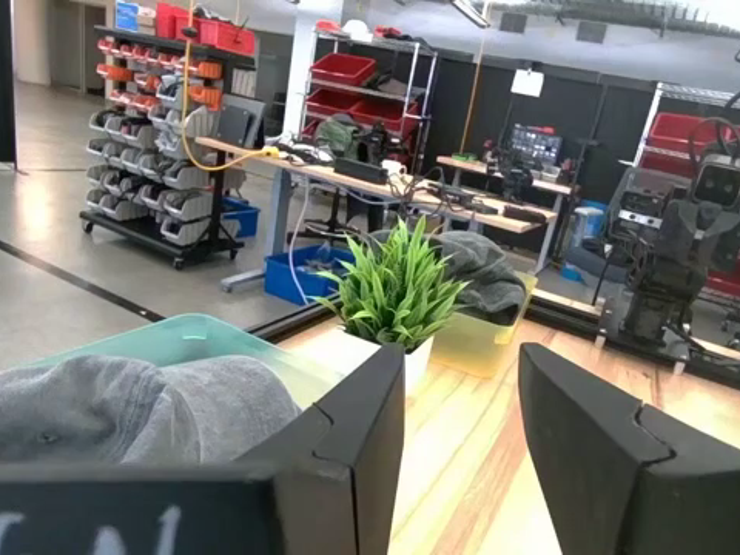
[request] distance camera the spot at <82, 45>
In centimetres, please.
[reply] About 603.3 cm
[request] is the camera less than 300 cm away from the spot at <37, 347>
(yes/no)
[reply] Yes
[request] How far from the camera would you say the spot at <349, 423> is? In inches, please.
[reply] About 2.8 in
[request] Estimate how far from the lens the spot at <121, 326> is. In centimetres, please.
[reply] About 234.1 cm
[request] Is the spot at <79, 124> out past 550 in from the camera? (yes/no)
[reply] No
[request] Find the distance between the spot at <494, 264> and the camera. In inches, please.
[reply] About 24.0 in
